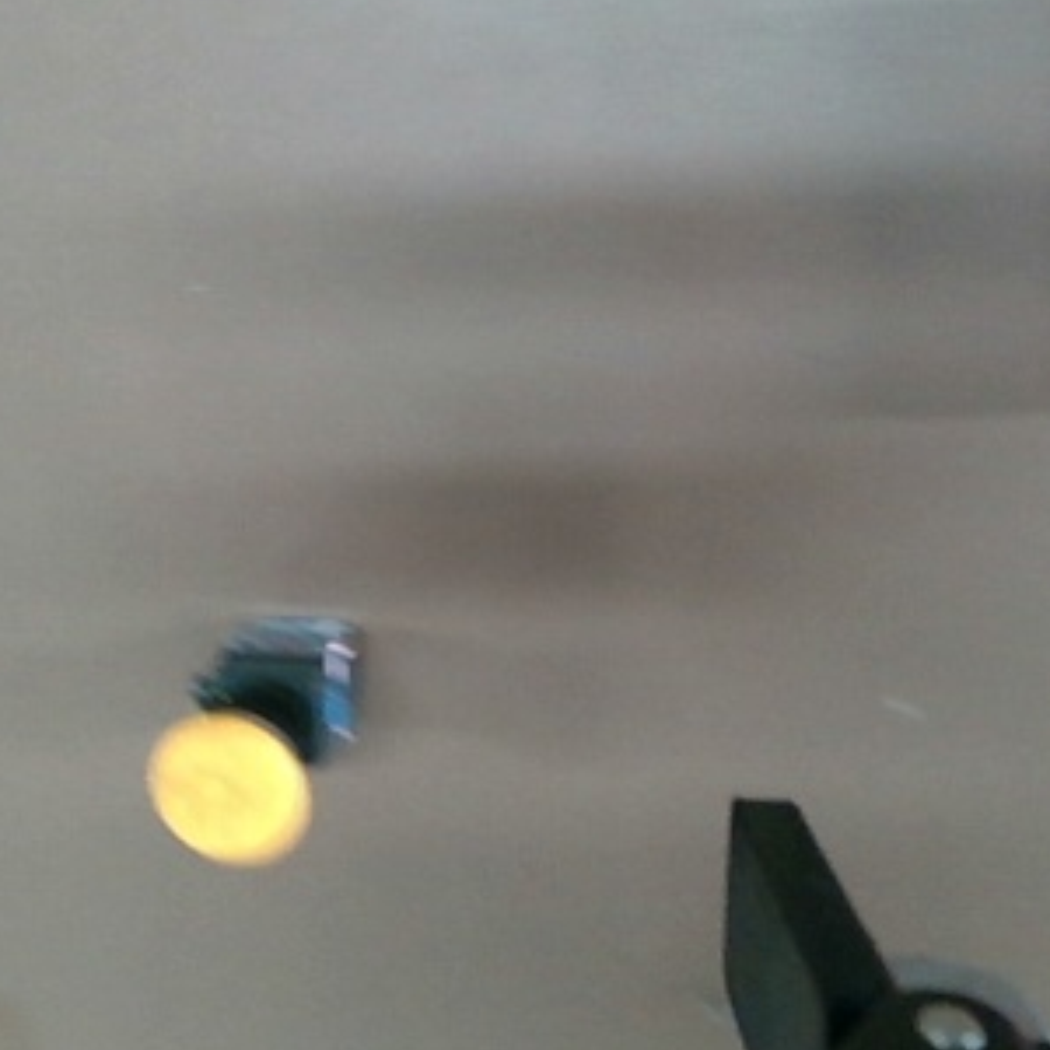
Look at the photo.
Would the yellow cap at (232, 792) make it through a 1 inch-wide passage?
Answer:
Nope
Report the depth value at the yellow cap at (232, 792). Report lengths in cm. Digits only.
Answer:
33.5
